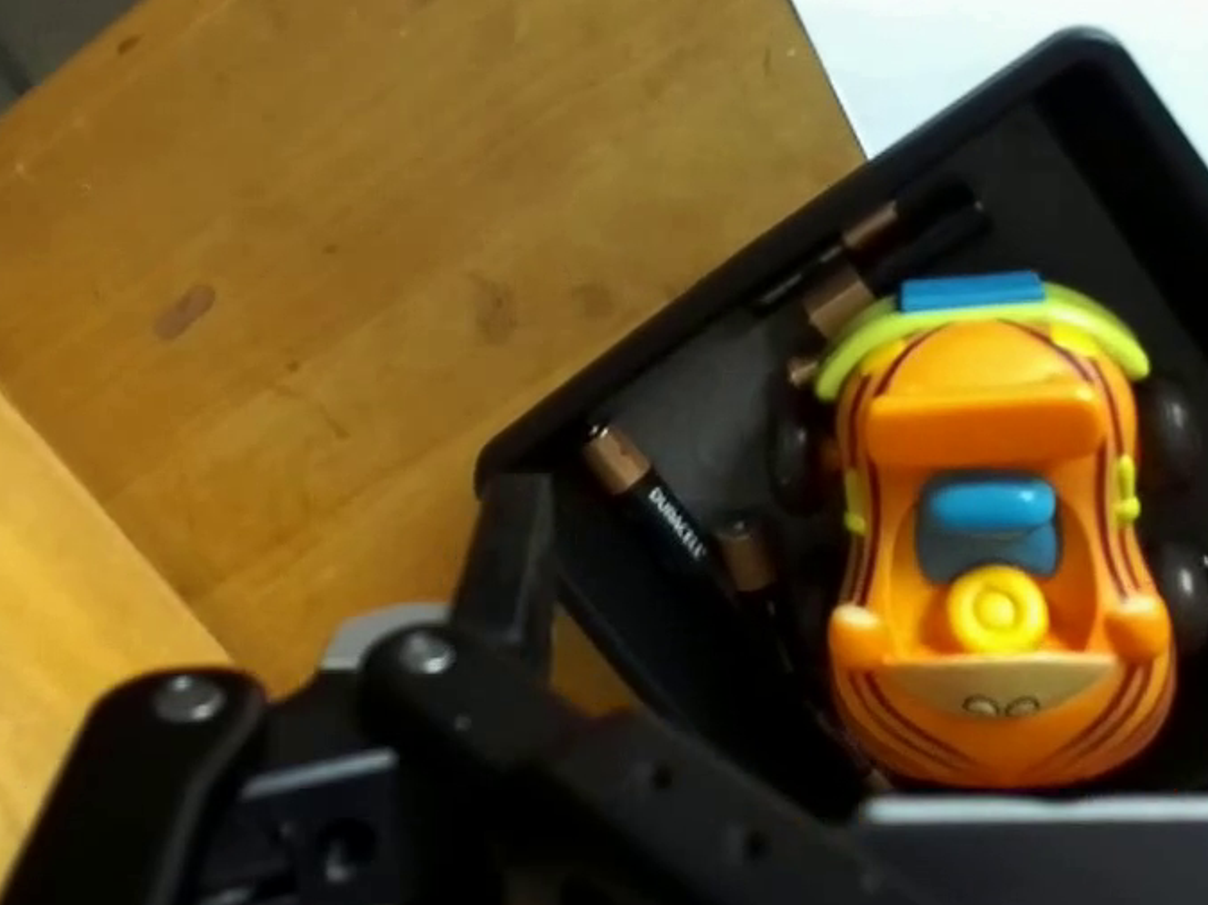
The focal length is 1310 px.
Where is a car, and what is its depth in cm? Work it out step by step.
Pixel: (979, 389)
Edge pixels: (848, 543), (1139, 522)
Apparent size = sqrt((1139 - 848)^2 + (543 - 522)^2) = 292 px
True size: about 6.3 cm
Depth = focal length * true size / apparent size = 1310 * 6.3 / 292 = 28.3 cm
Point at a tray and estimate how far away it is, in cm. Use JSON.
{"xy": [1085, 47], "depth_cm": 26.4}
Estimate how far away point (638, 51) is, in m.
0.322
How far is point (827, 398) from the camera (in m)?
0.306
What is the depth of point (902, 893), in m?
0.078
